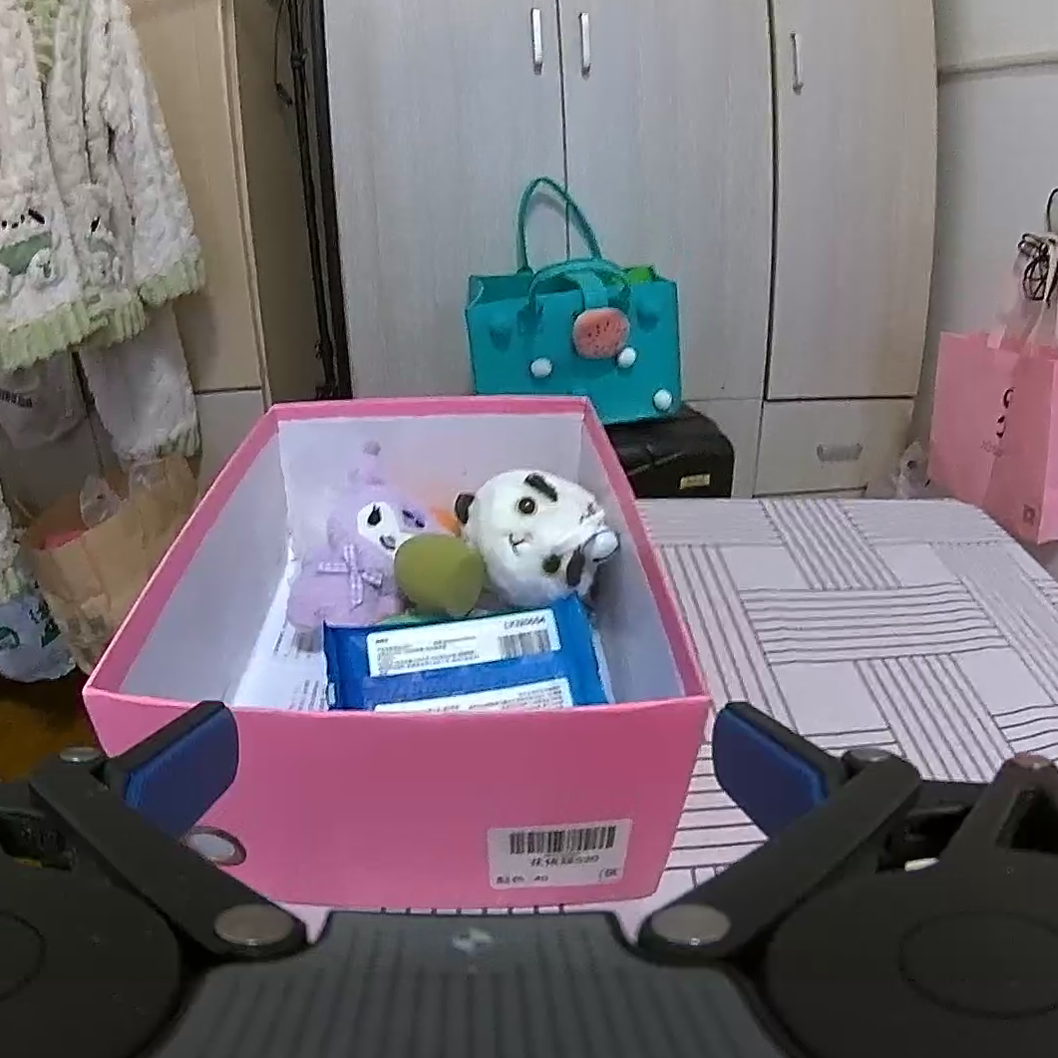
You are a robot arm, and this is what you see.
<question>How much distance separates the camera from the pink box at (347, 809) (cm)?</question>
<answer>23.4 centimeters</answer>
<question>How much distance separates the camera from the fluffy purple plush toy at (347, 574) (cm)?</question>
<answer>39.1 centimeters</answer>
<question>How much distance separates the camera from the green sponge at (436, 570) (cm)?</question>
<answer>36.6 centimeters</answer>
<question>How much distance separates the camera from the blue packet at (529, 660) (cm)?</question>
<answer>34.7 centimeters</answer>
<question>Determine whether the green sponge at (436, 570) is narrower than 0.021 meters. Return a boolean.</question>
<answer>False</answer>
